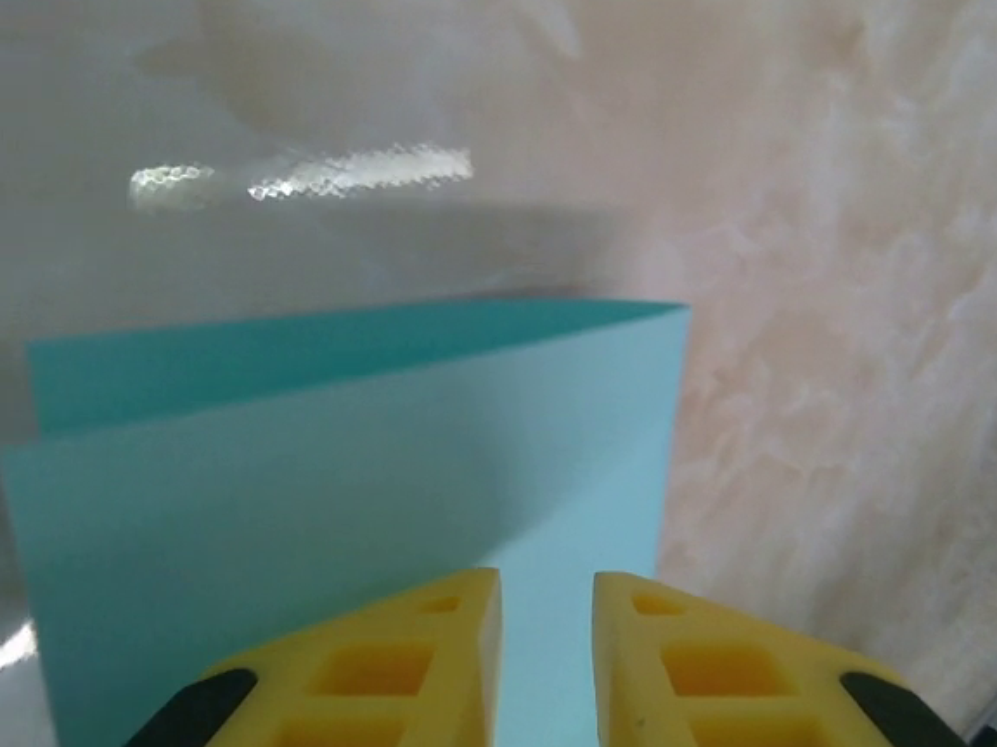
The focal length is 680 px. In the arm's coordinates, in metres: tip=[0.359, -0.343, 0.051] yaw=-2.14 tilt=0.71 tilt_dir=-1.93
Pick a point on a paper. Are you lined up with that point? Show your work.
Paper: pixel (348, 471)
Spot straight below the gripper: (480, 548)
Error right in the image ≈ -0.021 m
Error up in the image ≈ 0.021 m
Image right, in the arm's axes = (cos(yaw), sin(yaw)) = (cos(-2.14), sin(-2.14)) = (-0.539, -0.842)
Image up, in the arm's axes = (-sin(yaw), cos(yaw)) = (0.842, -0.539)
Move = error right × image right + error up × image up = -0.021 × (-0.539, -0.842) + 0.021 × (0.842, -0.539) = (0.029, 0.006) m
New position = tip + move = (0.359, -0.343) + (0.029, 0.006) = (0.388, -0.337) m
Length of the move = √(0.029² + 0.006²) = 0.030 m
Lined up (within 0.02 m)? 0.030 ≥ 0.02, so no
